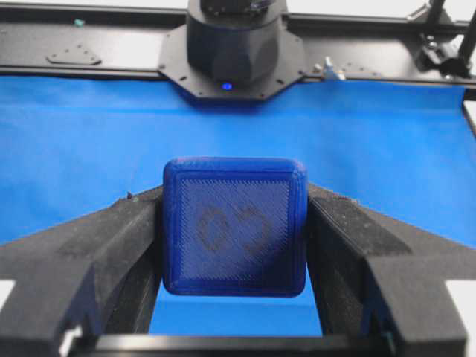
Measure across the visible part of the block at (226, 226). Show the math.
Actual span ≈ 3.9 cm
Edge pixels: (163, 225), (304, 228)
Apparent span = √((304 − 163)² + (228 − 225)²) = 141 px
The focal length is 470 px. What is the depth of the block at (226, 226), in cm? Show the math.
Distance = focal length × actual span / apparent span = 470 × 3.9 / 141 = 13.0 cm
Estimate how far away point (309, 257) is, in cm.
14.9
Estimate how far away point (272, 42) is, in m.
0.606
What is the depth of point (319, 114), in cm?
61.3
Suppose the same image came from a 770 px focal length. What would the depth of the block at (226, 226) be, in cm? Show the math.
Distance = focal length × actual span / apparent span = 770 × 3.9 / 141 = 21.3 cm
